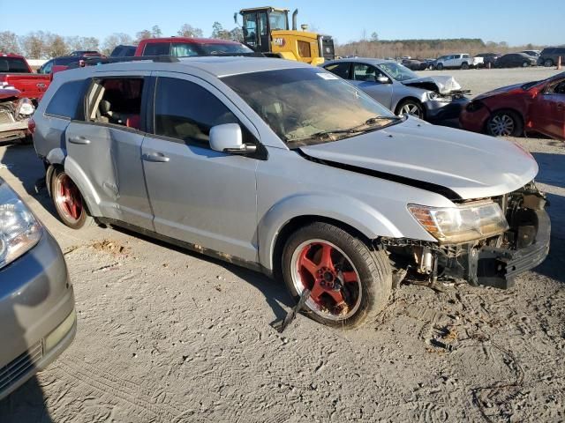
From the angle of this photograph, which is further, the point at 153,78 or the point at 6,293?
the point at 153,78

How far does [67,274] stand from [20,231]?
1.14 feet

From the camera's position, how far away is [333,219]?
9.63 feet

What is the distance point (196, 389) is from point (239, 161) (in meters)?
1.54

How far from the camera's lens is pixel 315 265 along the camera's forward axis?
316cm

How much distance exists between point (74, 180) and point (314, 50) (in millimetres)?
12952

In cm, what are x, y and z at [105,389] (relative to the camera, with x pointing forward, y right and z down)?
(268, -104, 105)

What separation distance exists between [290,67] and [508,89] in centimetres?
683

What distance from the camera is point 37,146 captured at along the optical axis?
5.23 meters

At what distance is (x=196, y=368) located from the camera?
2814mm

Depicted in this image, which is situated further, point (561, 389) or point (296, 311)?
point (296, 311)

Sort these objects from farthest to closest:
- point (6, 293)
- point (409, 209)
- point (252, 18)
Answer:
point (252, 18) > point (409, 209) > point (6, 293)

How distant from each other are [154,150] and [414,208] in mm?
2177

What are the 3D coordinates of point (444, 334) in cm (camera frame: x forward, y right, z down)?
(304, 108, 82)

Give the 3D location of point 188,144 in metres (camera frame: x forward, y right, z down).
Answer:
(3.56, -0.74, -0.53)

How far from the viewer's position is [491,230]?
9.23 ft

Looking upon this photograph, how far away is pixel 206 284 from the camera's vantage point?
380 centimetres

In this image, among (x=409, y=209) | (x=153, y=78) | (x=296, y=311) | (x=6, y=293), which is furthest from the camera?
(x=153, y=78)

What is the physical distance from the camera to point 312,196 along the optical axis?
2924 millimetres

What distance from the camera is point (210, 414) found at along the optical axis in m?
2.46

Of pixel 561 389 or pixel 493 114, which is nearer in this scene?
pixel 561 389

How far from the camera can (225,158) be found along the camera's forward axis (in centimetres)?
332

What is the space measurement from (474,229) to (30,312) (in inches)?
97.6
